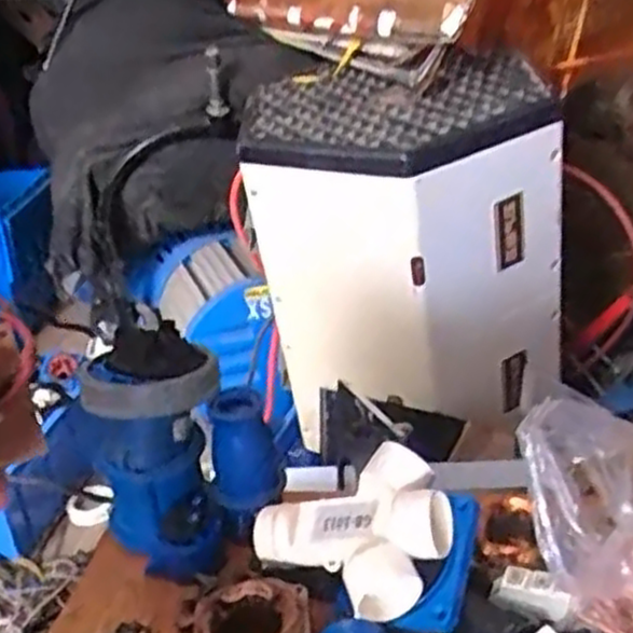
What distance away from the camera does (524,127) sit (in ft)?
3.46

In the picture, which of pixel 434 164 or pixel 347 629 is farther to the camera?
pixel 434 164

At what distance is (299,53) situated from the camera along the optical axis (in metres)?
1.47

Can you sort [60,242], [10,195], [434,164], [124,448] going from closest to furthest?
[124,448]
[434,164]
[60,242]
[10,195]

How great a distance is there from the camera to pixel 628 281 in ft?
4.84

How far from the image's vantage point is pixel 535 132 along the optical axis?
104.2 cm

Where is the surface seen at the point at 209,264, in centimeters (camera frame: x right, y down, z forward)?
(-22.6, -11.0, 175.5)

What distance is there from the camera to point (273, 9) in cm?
149.1

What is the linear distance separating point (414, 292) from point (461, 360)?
15.6 cm

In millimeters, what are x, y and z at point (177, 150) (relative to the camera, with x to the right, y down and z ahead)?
(-263, -315, 1580)

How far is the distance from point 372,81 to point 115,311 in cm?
81.7

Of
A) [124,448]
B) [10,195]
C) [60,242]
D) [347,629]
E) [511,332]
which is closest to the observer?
[347,629]

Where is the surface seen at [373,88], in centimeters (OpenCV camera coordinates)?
(9.0, -35.3, 127.4)

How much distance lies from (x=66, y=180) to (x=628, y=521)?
4.847 ft

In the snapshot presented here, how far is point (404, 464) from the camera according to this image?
59.7 cm

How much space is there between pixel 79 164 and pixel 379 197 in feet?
2.68

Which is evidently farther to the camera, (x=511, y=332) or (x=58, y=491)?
(x=58, y=491)

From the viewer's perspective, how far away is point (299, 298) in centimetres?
127.6

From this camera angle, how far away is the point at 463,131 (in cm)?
106.7

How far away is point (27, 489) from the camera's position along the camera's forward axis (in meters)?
1.74

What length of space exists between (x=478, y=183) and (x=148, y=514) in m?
0.62

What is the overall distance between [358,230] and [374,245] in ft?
0.10

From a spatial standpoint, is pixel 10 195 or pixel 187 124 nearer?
pixel 187 124
